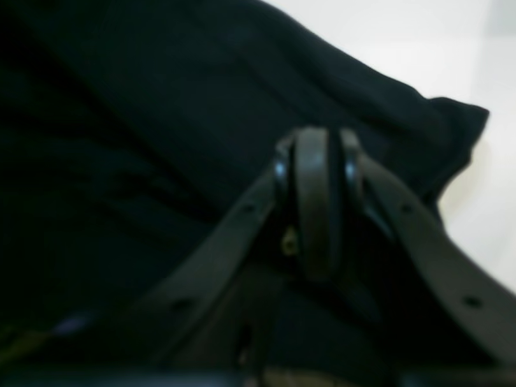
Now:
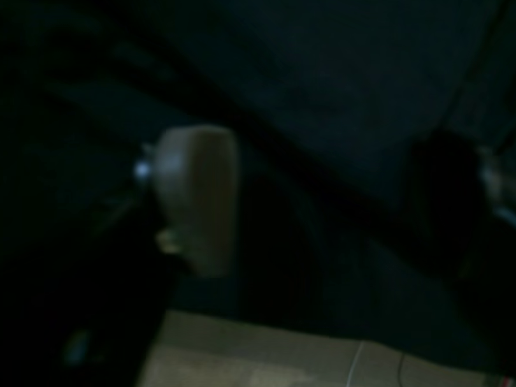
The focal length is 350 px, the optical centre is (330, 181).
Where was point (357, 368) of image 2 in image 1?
out of view
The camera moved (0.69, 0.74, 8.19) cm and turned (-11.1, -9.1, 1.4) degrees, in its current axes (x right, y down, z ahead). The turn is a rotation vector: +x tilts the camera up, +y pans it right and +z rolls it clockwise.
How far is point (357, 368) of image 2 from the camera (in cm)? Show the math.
Same point in image 1: out of view, so can't triangulate
Depth ≈ 96.3 cm
